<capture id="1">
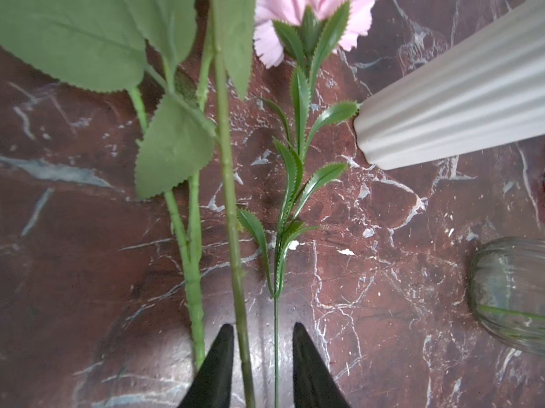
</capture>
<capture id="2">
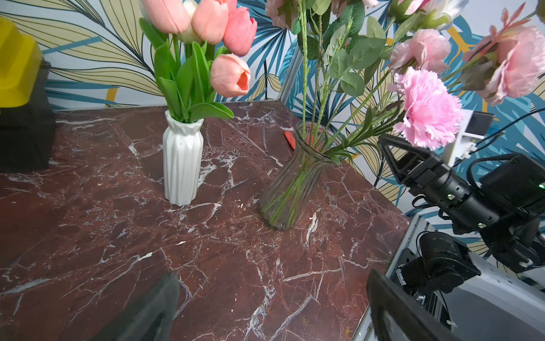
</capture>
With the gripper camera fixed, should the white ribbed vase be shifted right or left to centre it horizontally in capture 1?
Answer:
left
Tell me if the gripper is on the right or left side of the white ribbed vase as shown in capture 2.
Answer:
right
